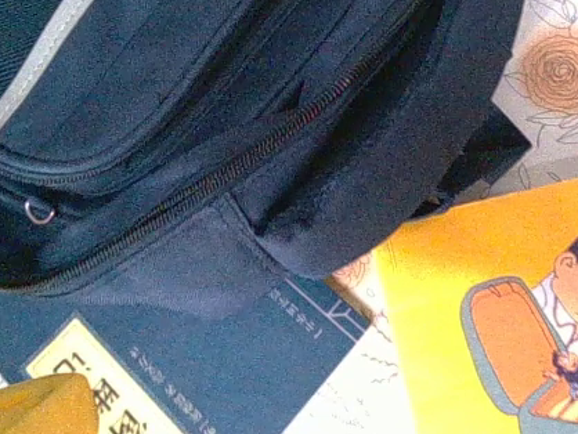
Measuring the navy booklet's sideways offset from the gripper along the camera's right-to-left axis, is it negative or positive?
Positive
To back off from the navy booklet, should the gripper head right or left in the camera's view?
Right
